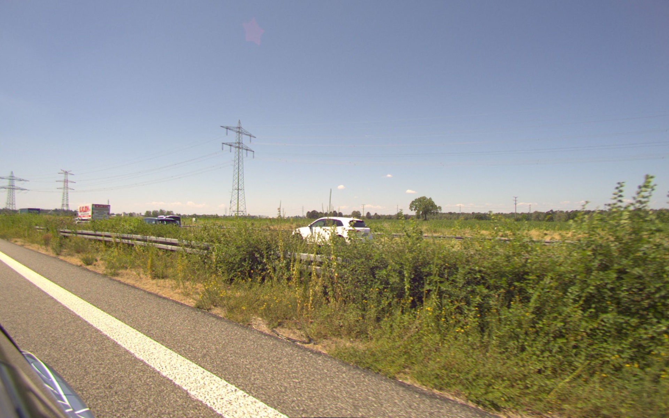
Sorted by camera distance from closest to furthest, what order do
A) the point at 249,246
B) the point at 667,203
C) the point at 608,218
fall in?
the point at 608,218, the point at 667,203, the point at 249,246

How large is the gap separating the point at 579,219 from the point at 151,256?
1076 cm

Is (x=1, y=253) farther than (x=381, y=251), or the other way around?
(x=1, y=253)

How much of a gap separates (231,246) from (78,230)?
1206 cm

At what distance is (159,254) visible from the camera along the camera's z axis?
9.71 m

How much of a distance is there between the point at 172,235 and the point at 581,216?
378 inches

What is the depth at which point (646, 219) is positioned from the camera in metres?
3.01

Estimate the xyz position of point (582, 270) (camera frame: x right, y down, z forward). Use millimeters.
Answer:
(2456, 595, 3374)

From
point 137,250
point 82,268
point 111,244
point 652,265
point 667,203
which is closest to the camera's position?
point 652,265

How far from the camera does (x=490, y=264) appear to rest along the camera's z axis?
12.9 feet

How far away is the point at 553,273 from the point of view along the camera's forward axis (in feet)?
11.8

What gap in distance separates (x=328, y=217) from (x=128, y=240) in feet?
30.0

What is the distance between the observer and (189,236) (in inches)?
363

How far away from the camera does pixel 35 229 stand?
72.4 feet

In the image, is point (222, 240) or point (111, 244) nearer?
point (222, 240)

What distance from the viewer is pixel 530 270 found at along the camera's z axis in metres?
3.60

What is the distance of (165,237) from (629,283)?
1014 cm

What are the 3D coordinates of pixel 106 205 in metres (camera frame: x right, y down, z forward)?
(-35.02, -0.36, 54.64)

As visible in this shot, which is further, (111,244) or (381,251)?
(111,244)

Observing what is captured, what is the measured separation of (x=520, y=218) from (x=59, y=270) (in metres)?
11.0

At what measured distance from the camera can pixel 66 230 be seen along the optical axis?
17.4 metres

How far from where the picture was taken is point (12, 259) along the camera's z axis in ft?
38.5

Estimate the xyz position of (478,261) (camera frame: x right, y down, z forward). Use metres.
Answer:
(1.72, 0.61, 4.01)
